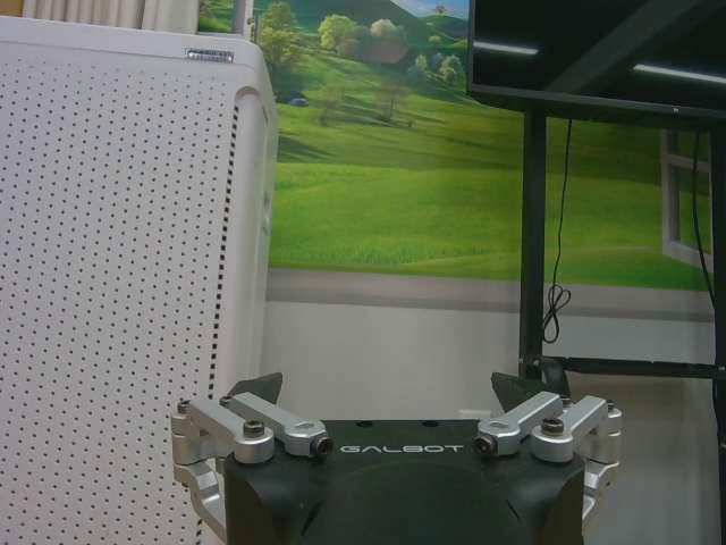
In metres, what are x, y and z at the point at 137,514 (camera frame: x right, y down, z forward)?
(-0.302, 0.315, 0.593)

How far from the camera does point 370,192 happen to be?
3.906 ft

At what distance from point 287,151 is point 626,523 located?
1321 mm

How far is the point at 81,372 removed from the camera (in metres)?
0.603

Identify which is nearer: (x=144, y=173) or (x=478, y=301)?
(x=144, y=173)

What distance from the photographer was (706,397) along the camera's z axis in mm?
1197

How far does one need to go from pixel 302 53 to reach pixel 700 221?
1.199 metres

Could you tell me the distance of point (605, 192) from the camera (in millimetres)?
1229

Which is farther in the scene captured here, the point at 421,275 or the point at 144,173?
the point at 421,275

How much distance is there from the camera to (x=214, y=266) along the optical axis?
631 millimetres

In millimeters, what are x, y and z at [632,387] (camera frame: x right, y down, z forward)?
(718, 291, 1186)

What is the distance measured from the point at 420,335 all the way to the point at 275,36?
0.901m

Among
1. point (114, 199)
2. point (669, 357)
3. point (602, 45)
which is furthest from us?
point (669, 357)

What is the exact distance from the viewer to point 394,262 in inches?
46.36

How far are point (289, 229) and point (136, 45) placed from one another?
0.578 meters

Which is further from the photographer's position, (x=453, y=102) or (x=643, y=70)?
(x=453, y=102)

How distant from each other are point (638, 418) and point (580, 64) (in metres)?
0.905

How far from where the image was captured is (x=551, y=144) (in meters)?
1.230

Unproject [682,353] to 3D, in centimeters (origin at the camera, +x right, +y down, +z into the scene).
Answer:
(86.6, 20.3, 120.3)

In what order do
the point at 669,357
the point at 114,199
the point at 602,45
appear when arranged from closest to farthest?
1. the point at 114,199
2. the point at 602,45
3. the point at 669,357

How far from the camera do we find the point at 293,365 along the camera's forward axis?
1.139m

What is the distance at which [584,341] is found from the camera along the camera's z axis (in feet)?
3.901

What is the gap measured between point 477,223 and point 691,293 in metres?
0.628
